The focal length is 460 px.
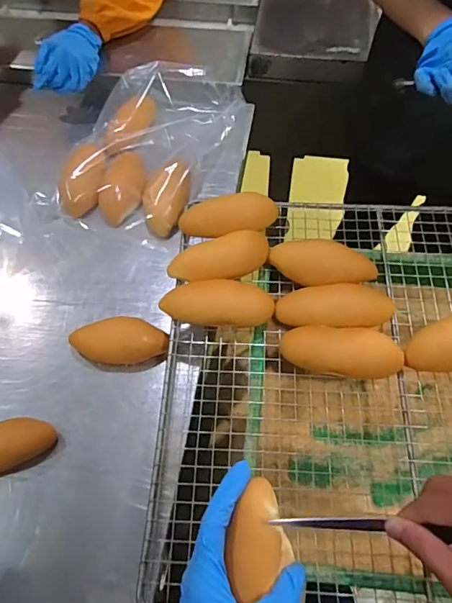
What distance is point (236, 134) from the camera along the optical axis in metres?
0.834

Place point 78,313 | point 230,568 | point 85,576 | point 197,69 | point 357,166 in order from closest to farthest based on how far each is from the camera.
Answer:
point 230,568
point 85,576
point 78,313
point 197,69
point 357,166

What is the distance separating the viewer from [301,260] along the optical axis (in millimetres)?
626

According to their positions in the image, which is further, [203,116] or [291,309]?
[203,116]

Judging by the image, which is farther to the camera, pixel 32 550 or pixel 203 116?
pixel 203 116

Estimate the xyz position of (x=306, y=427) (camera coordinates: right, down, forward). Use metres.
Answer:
(0.107, 0.167, 0.609)

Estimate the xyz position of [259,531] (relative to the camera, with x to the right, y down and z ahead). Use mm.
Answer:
(24, 168, 333)

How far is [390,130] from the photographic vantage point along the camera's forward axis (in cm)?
91.5

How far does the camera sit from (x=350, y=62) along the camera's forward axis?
861 millimetres

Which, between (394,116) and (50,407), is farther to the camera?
(394,116)

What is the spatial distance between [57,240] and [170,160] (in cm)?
23.2

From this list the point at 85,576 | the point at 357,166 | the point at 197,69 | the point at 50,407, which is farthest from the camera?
the point at 357,166

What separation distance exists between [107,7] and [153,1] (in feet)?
0.336

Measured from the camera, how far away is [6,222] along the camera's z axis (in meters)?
0.762

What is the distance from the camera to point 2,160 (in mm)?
836

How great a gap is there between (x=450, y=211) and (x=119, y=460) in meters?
0.588

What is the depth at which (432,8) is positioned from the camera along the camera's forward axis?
62.3cm

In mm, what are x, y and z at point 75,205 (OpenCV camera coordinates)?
(-248, -159, 755)

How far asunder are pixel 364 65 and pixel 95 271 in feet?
2.037

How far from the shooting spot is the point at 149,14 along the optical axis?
36.36 inches

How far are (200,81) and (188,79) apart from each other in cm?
2.3

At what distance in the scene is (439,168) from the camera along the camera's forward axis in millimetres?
915

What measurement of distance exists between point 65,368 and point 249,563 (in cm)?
40.5
